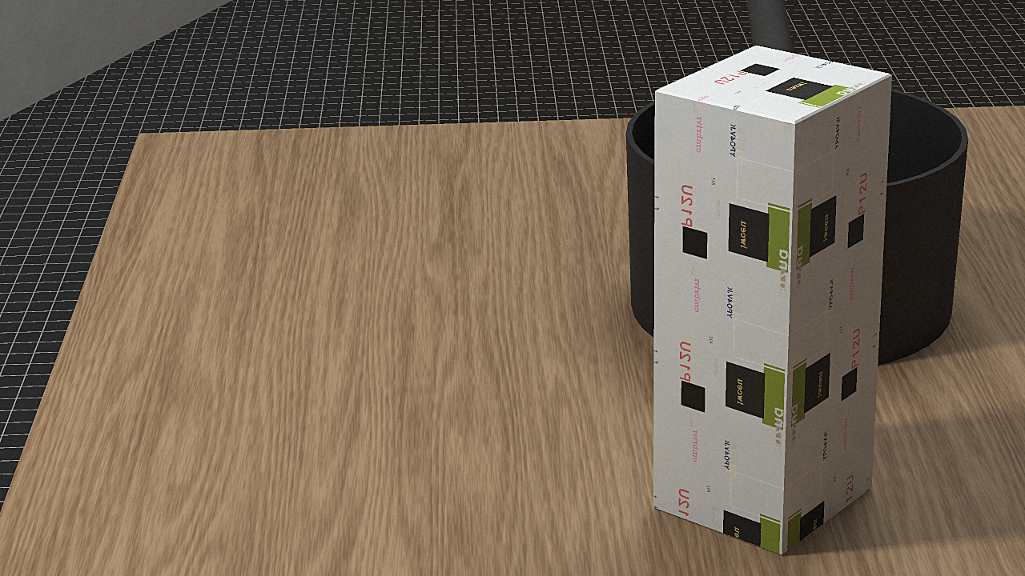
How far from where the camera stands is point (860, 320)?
3.019ft

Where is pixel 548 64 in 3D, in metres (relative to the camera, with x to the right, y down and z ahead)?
(0.069, -0.425, 4.196)

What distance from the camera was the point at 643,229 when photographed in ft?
3.60

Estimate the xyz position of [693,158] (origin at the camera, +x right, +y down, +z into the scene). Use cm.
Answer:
(7.2, -5.1, 87.7)

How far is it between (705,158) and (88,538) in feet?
1.02

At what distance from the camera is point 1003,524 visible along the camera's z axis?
3.074ft

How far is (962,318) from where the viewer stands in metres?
1.13

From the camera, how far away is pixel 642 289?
111.4 centimetres

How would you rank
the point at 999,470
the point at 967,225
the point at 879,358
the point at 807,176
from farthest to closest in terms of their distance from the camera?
1. the point at 967,225
2. the point at 879,358
3. the point at 999,470
4. the point at 807,176

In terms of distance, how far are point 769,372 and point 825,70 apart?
0.409 feet

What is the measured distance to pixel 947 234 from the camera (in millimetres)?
1082

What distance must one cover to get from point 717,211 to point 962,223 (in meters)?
0.40

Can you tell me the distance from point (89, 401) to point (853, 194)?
39.3cm

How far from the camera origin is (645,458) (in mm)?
997

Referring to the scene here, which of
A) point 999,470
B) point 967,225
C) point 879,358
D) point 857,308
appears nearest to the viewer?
point 857,308

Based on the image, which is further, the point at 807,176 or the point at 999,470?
the point at 999,470

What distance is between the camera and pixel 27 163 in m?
3.77

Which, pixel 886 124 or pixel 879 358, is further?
pixel 879 358

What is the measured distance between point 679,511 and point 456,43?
11.270 feet

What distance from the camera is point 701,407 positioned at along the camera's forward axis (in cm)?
91.8

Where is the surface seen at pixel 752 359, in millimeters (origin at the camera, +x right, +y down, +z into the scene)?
(97, 29, 892)

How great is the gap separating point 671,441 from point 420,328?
9.05 inches
